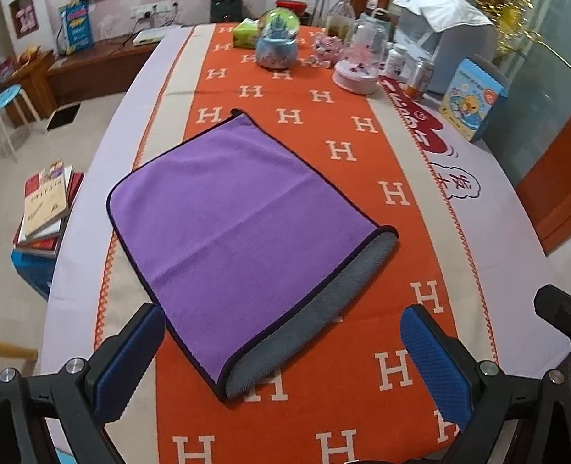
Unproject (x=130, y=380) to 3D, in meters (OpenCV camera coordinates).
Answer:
(-0.052, 0.051, 0.076)

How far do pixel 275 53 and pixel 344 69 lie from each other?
0.163 meters

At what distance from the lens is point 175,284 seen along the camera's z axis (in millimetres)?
306

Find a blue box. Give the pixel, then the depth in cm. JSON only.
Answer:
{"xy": [472, 99], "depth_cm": 50.0}

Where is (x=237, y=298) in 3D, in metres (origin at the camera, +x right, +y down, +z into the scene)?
(-0.053, 0.075, 0.308)

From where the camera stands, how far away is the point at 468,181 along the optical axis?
1.566ft

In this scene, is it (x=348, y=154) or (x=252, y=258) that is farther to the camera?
(x=348, y=154)

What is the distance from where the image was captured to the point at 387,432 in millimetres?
244

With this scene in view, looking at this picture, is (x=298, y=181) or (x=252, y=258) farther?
(x=298, y=181)

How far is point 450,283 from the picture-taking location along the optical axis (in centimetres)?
35.2

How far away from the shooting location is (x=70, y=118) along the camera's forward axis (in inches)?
60.53

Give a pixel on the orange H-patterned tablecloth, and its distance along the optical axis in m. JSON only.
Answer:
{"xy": [327, 411], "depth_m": 0.256}

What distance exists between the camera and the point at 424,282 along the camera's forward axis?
0.350 m

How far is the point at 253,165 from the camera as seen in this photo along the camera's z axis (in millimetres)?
414

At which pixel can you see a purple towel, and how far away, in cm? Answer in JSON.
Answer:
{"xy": [235, 228], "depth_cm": 35.5}

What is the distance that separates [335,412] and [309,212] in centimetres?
25.5

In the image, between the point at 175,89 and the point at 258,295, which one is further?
the point at 175,89

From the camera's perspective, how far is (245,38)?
0.630 meters

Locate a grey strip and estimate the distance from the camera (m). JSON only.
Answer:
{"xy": [318, 324], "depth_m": 0.295}

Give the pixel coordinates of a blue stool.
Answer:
[8,99]

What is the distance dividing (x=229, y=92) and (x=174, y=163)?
229 mm

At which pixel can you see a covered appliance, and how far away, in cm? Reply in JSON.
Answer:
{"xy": [446, 30], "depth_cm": 47.0}

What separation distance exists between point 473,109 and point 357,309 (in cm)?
54.9
